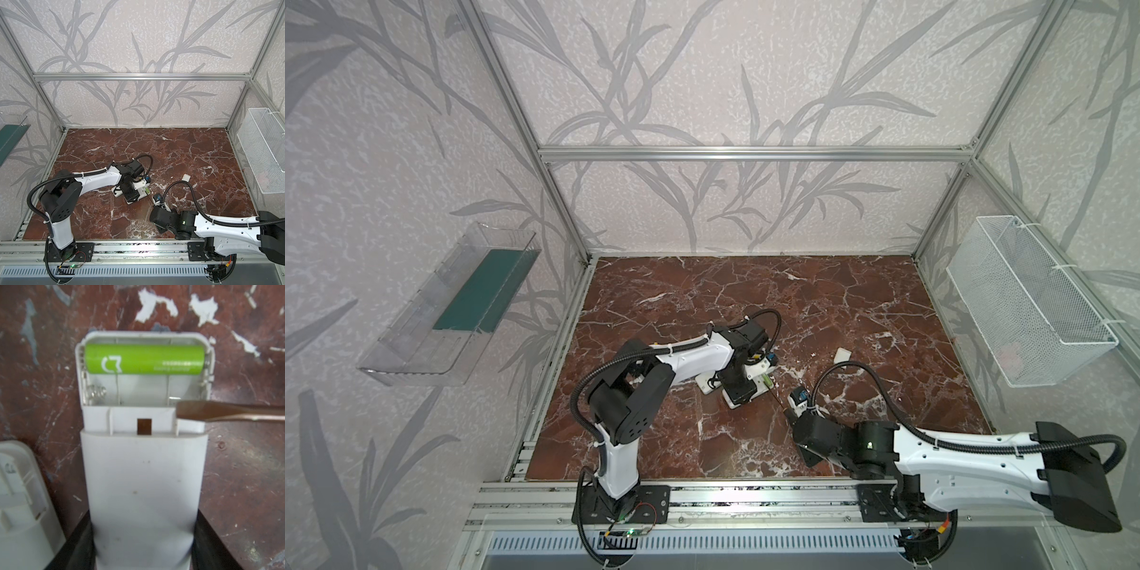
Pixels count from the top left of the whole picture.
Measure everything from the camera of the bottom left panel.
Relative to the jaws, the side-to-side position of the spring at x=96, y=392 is 1.9 centimetres to the left.
